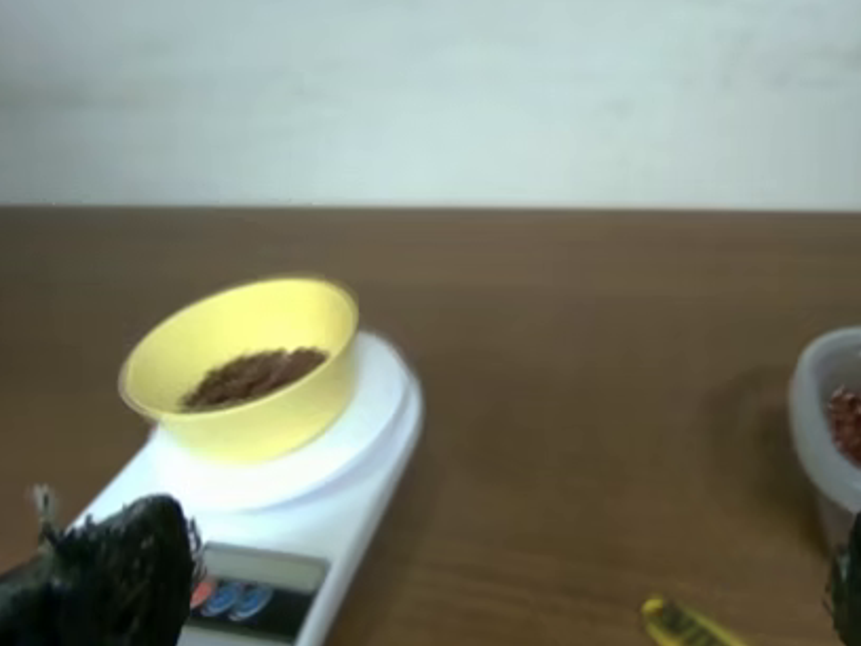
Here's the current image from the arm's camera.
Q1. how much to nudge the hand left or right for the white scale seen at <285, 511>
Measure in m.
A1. Should be 0.118 m left.

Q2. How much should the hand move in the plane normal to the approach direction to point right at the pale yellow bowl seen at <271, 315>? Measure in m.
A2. Move the gripper 0.154 m left and 0.117 m down.

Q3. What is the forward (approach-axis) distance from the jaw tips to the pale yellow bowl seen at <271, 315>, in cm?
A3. Something like 29.7 cm.

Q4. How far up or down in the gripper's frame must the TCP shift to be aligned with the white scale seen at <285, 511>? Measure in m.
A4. The up/down offset of the white scale seen at <285, 511> from the tool axis, in gripper coordinates, is 0.170 m down.

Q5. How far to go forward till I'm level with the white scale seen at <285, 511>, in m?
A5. That'd be 0.187 m.

